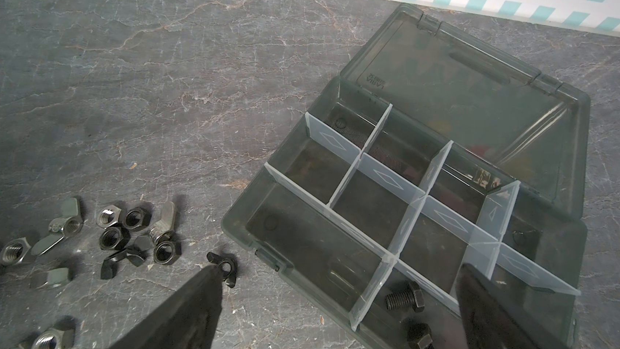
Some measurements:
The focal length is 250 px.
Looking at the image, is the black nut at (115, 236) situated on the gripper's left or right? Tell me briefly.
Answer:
It's left for the black nut at (115, 236).
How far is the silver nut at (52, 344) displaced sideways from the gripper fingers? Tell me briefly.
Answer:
About 25.6 cm left.
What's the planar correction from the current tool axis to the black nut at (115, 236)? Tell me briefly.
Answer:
It's 24.0 cm left and 11.0 cm down.
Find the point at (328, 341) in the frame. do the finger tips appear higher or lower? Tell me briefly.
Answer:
The finger tips are higher in the frame.
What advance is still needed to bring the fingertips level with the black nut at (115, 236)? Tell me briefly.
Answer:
I'd say 12.8 cm.
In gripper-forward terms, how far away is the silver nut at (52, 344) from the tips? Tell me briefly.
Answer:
5.6 cm along the approach axis.
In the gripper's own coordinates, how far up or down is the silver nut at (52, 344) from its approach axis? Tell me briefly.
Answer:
15.8 cm down relative to the gripper axis.
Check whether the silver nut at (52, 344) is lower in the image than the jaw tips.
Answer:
Yes.
